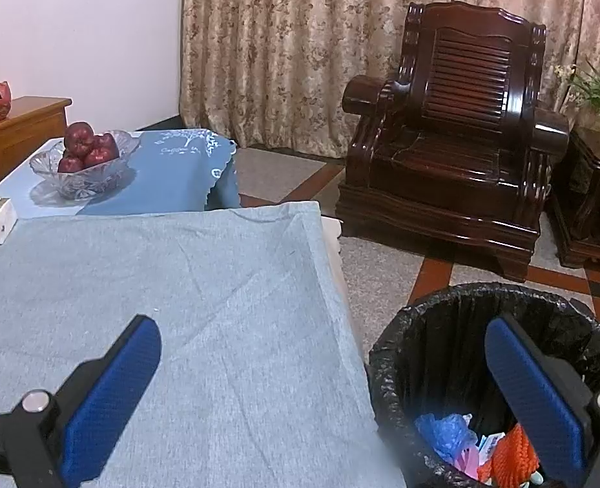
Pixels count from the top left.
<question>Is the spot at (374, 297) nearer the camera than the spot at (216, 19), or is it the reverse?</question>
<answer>the spot at (374, 297)</answer>
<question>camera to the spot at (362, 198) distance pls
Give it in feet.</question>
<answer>about 5.0 ft</answer>
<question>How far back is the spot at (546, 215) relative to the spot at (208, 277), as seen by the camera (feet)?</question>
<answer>about 4.1 ft</answer>
